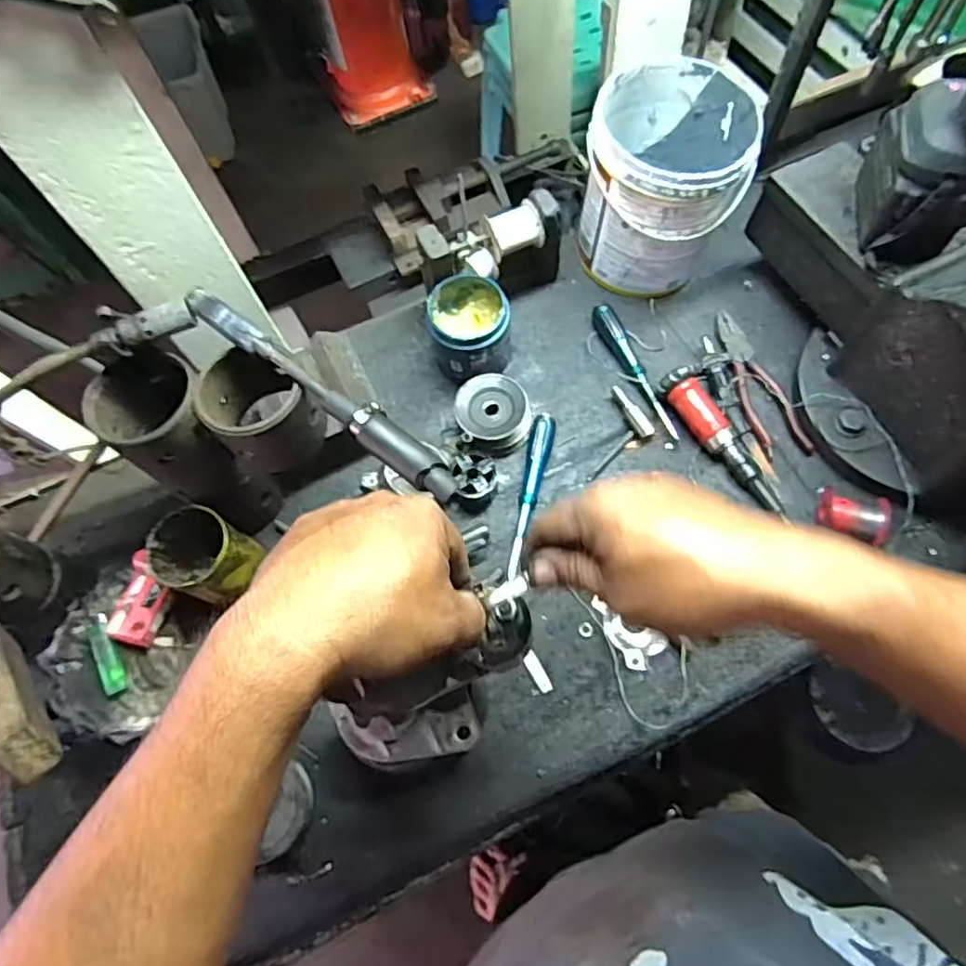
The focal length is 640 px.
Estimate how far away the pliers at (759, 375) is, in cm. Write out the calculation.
Edge pixels: (718, 313), (813, 455)
Physical span parallel to the image plane: about 20.2 cm
Apparent span = sqrt((813 - 718)^2 + (455 - 313)^2) = 171 px
Depth = focal length * physical span / apparent span = 640 * 20.2 / 171 = 75.6 cm
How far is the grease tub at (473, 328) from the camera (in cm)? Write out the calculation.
Edge pixels: (462, 273), (462, 383)
Physical span parallel to the image plane: about 12.9 cm
Apparent span = 383 - 273 = 110 px
Depth = focal length * physical span / apparent span = 640 * 12.9 / 110 = 75.1 cm
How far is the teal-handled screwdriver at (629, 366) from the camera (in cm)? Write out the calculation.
Edge pixels: (595, 306), (676, 441)
Physical span parallel to the image plane: about 18.7 cm
Apparent span = sqrt((676 - 595)^2 + (441 - 306)^2) = 157 px
Depth = focal length * physical span / apparent span = 640 * 18.7 / 157 = 76.2 cm
